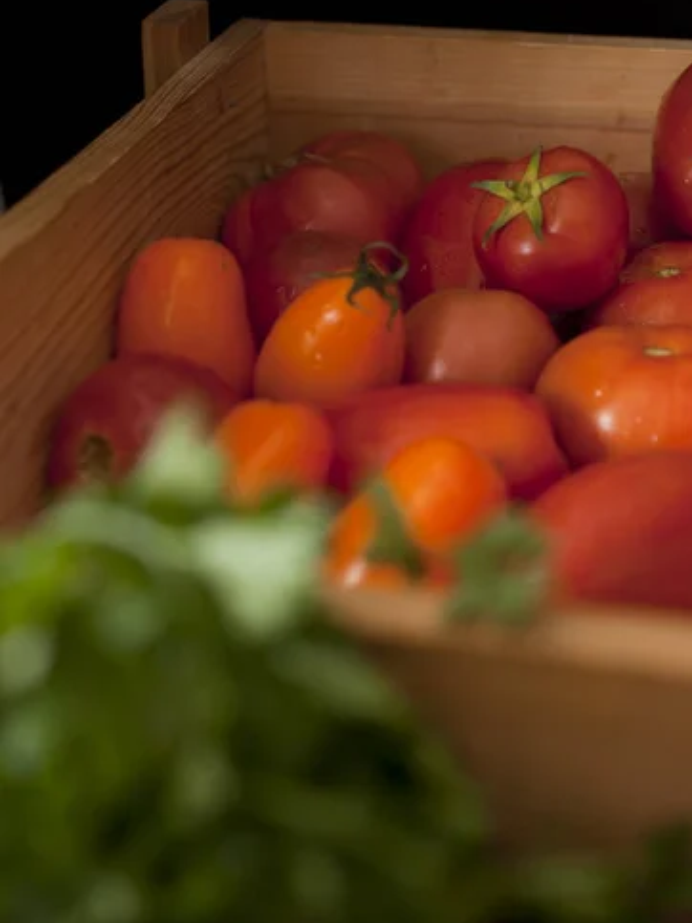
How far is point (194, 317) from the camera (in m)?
0.960
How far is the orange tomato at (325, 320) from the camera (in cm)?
92.7
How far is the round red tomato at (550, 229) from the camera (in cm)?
97.5
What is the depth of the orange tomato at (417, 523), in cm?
80.0
